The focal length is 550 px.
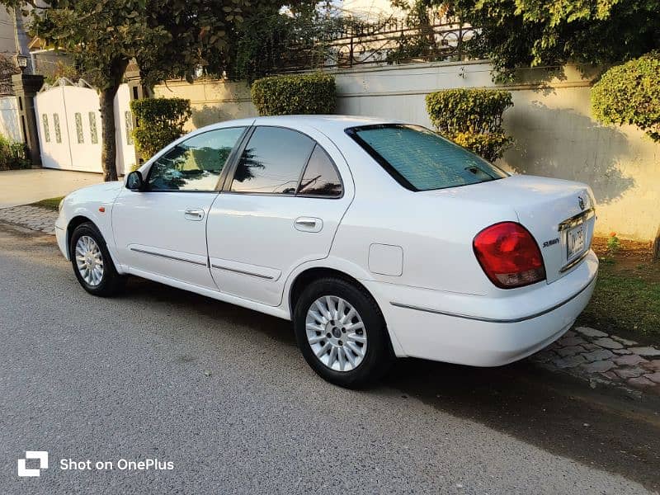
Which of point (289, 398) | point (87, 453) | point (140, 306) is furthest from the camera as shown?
point (140, 306)

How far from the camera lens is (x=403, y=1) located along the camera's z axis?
9602 mm

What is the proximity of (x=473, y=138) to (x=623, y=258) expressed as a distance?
85.4 inches

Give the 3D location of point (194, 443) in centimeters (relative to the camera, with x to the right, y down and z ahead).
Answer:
(-72, 104, 292)

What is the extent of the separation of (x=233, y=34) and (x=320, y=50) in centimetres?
162

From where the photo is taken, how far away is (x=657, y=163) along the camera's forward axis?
6.34 metres

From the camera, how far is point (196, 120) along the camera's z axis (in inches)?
459

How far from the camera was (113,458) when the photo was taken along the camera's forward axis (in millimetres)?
2797

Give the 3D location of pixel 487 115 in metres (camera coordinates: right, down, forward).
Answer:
(1.95, -1.64, 6.80)

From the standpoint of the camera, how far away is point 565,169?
22.7 ft

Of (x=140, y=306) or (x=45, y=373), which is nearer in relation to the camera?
(x=45, y=373)

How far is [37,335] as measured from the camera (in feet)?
14.4

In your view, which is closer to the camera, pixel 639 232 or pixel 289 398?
pixel 289 398

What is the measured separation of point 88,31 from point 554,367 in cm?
698

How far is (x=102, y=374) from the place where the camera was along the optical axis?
3705mm

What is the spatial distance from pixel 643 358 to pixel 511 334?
1.62 m

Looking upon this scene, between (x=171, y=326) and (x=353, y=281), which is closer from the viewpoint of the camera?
(x=353, y=281)

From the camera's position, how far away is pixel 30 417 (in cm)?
317

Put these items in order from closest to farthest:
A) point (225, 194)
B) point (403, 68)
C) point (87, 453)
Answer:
point (87, 453) < point (225, 194) < point (403, 68)

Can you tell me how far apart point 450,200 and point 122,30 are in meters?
5.99

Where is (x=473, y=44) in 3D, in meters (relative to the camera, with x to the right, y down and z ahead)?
(1.94, -2.76, 7.45)

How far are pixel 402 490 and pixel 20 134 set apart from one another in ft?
60.5

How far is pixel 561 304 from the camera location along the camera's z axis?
9.87 feet
